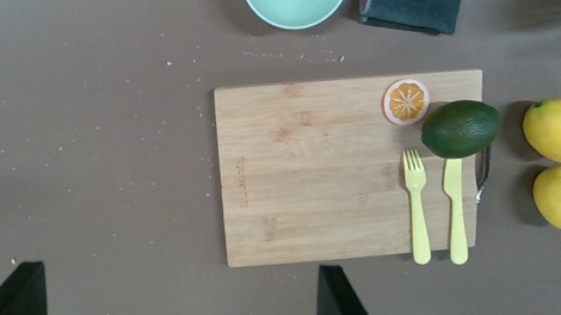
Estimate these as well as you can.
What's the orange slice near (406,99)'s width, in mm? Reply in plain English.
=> The orange slice near (406,99) measures 55mm across.
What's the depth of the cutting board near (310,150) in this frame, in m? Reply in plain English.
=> Relative to the camera, the cutting board near (310,150) sits at a depth of 0.574m.
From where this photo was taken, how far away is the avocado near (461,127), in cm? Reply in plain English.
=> The avocado near (461,127) lies at roughly 51.1cm from the camera.
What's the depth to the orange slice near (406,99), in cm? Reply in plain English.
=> Along the camera's viewing axis, the orange slice near (406,99) is 55.8cm out.
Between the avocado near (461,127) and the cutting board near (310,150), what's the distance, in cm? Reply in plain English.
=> Going straight from the avocado near (461,127) to the cutting board near (310,150) covers 17.0cm.
